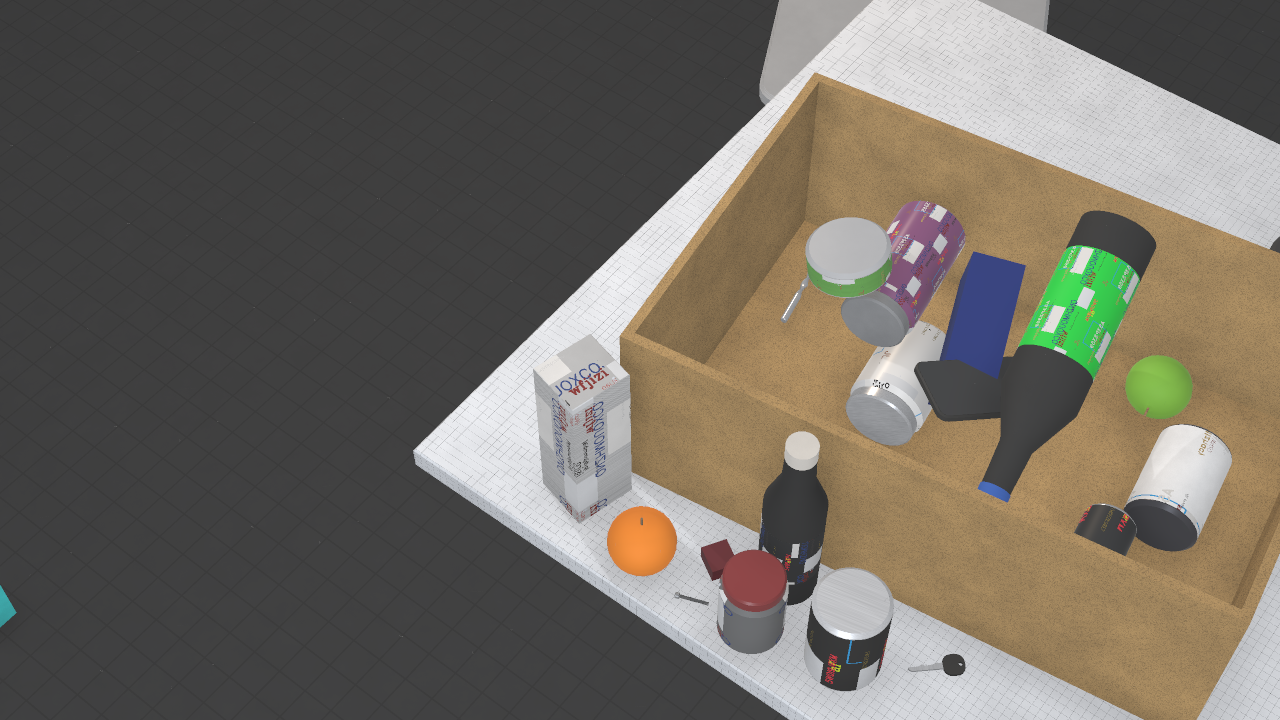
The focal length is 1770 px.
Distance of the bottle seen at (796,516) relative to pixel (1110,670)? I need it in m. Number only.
0.32
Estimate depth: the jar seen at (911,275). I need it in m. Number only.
1.78
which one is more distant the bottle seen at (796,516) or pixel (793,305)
pixel (793,305)
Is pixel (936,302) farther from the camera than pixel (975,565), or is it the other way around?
pixel (936,302)
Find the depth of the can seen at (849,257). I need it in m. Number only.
1.75
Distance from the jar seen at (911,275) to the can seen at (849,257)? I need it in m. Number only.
0.07
